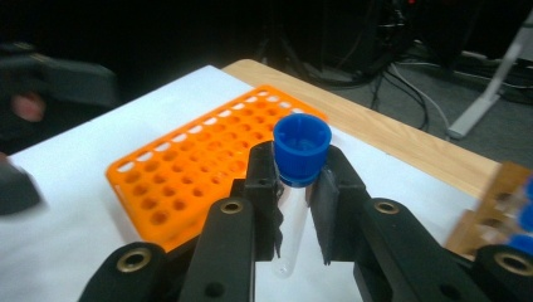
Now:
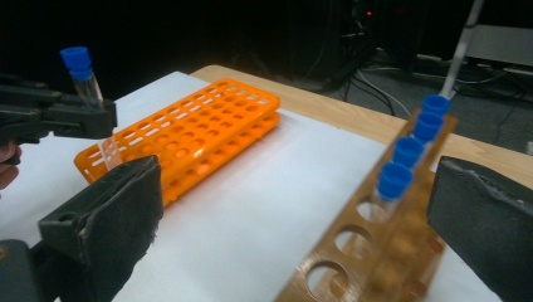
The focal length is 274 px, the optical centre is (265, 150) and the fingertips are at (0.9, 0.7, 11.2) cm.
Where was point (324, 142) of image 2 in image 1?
[374, 173]
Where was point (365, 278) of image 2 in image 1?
out of view
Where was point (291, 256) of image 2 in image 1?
out of view
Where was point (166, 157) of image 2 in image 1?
[203, 182]
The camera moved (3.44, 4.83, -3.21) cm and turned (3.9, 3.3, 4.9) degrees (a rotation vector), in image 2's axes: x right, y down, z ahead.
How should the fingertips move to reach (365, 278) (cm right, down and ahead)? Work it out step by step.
In image 1: out of view, so can't triangulate
Depth by eye ≈ 14.7 cm
Right of the camera = (x − centre x) × depth / focal length = (365 − 265) × 14.7 / 274 = 5.4 cm
Down from the camera = (y − centre y) × depth / focal length = (278 − 150) × 14.7 / 274 = 6.9 cm
Offset = (right, down, depth) − fingertips = (5.4, 6.9, 14.7) − (0.9, 0.7, 11.2) = (4.5, 6.2, 3.5) cm
Is that point where the fingertips would close? no
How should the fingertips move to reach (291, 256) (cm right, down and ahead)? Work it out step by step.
In image 1: out of view, so can't triangulate
Depth by eye ≈ 25.1 cm
Right of the camera = (x − centre x) × depth / focal length = (291 − 265) × 25.1 / 274 = 2.4 cm
Down from the camera = (y − centre y) × depth / focal length = (256 − 150) × 25.1 / 274 = 9.7 cm
Offset = (right, down, depth) − fingertips = (2.4, 9.7, 25.1) − (0.9, 0.7, 11.2) = (1.5, 9.0, 13.9) cm
Is that point where the fingertips would close? no
